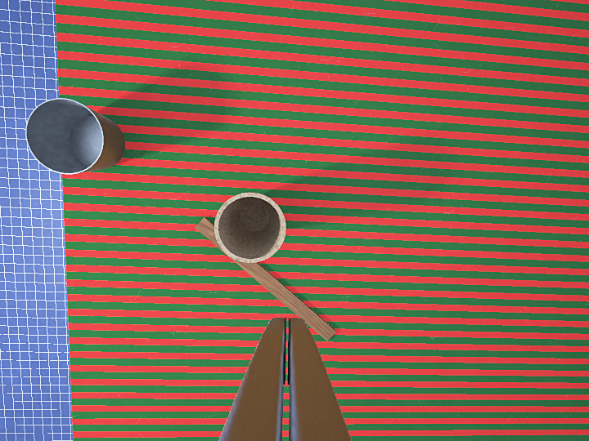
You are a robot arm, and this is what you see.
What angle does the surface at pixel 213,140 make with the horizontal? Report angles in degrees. 0°
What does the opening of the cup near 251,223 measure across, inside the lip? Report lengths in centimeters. 6 cm
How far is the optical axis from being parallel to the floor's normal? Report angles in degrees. 9°
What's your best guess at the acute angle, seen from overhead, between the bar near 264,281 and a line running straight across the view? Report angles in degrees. 43°
